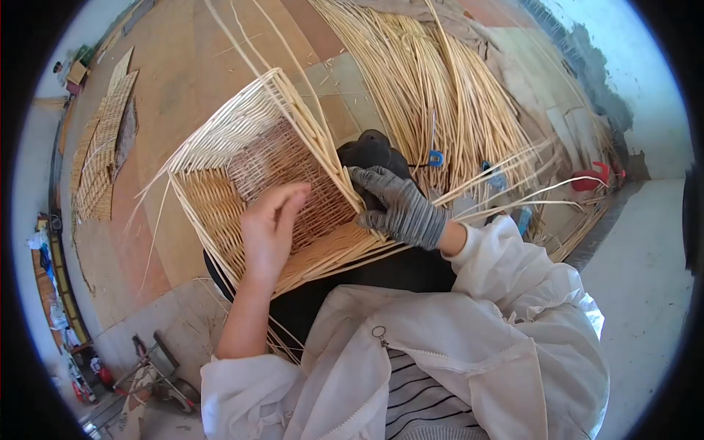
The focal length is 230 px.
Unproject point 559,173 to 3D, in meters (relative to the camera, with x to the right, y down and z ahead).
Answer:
(1.084, -0.237, 0.825)

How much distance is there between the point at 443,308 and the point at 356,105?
816 mm

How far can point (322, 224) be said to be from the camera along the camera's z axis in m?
0.47

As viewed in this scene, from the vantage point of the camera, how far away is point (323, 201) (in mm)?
463

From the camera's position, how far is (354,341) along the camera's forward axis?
28.6cm

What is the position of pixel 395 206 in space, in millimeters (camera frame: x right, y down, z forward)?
(43, -12, 253)

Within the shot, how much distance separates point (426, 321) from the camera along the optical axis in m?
0.25

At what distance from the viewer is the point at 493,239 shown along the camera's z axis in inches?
9.44

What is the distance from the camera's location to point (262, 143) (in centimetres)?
42.8

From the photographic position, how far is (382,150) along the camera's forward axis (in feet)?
1.09

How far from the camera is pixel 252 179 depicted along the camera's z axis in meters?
0.45

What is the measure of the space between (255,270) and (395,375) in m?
0.21

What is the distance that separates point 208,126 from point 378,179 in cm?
25.8

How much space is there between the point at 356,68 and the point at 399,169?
0.76m

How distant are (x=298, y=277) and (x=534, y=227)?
3.419ft

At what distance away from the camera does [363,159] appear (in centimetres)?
34.0

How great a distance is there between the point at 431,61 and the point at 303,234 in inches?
34.34

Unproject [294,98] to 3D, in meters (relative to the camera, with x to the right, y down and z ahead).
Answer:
(-0.082, -0.154, 0.253)
